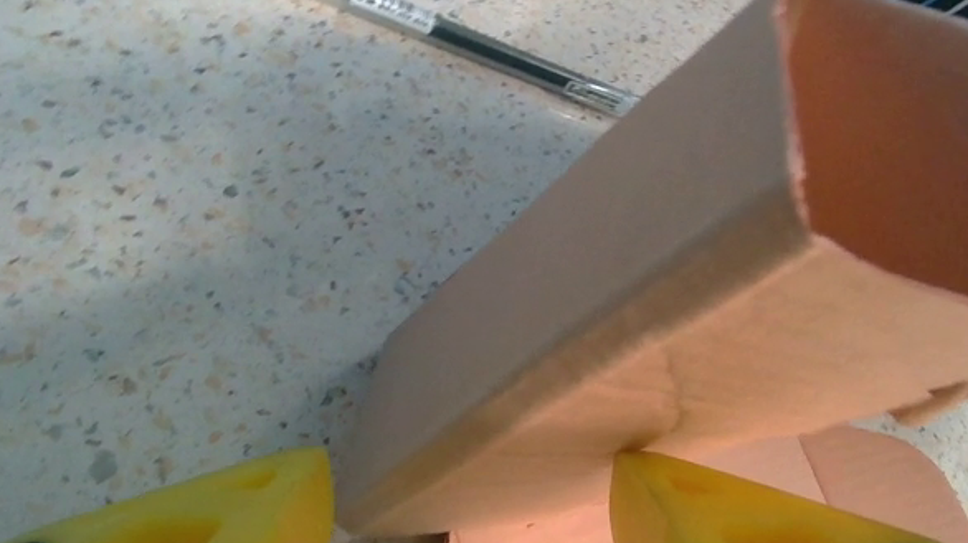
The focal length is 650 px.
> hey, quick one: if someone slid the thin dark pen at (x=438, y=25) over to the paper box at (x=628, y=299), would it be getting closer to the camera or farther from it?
Closer
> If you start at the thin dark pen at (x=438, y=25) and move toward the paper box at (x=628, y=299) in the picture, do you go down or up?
Down
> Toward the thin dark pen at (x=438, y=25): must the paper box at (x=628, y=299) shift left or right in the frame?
Left
